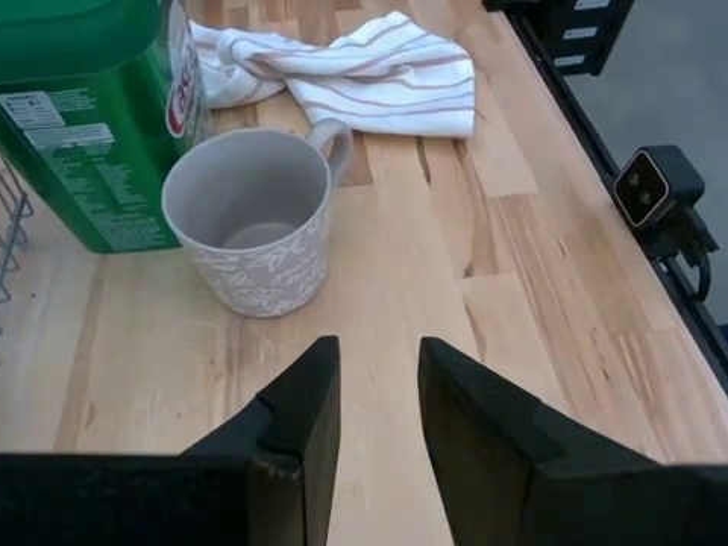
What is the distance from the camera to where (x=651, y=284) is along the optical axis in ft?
1.196

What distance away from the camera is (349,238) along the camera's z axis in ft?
1.270

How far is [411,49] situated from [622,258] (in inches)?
10.98

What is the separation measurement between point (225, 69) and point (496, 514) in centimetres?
49.9

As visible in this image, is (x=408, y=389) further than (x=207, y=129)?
No

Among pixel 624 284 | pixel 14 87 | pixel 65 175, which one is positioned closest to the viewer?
pixel 14 87

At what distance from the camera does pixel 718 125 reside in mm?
1606

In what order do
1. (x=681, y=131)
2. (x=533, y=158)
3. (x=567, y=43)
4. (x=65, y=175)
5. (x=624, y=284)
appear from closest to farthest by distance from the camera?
(x=65, y=175)
(x=624, y=284)
(x=533, y=158)
(x=567, y=43)
(x=681, y=131)

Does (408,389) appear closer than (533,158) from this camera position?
Yes

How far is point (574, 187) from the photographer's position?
0.416 meters

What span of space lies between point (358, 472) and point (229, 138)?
227mm

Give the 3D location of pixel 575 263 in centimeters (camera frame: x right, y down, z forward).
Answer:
(15.4, -0.7, 37.4)

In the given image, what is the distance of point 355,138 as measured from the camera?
452 mm

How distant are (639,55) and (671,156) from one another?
1.770 metres

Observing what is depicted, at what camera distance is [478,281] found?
36.6 cm

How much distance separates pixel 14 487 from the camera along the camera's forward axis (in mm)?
33

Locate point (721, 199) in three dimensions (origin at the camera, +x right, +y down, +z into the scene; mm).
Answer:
(983, -203, 1438)

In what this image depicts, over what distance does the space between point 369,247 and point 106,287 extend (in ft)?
0.669

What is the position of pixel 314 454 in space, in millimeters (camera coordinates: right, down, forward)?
(-7, 25, 68)

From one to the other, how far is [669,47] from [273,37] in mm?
1855

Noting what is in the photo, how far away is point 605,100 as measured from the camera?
1.676 metres

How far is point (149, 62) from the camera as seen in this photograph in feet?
0.855

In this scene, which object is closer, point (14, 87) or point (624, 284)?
point (14, 87)
